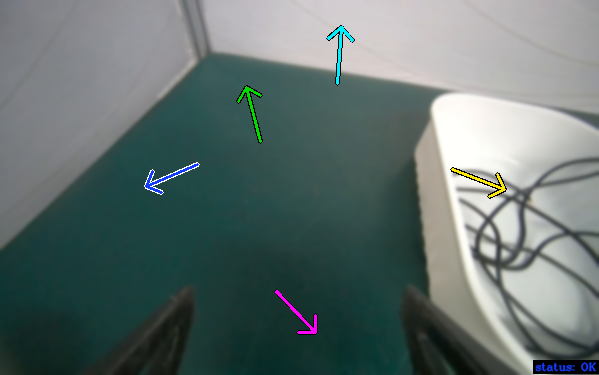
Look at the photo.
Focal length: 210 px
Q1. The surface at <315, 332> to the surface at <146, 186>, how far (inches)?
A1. about 8.3 inches

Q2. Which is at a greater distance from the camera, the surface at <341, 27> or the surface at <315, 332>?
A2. the surface at <341, 27>

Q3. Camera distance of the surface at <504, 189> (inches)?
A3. about 9.2 inches

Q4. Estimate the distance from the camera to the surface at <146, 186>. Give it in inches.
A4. about 8.8 inches

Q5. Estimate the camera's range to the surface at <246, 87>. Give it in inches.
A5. about 13.7 inches

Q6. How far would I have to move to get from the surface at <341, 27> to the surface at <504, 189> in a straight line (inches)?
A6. about 12.6 inches

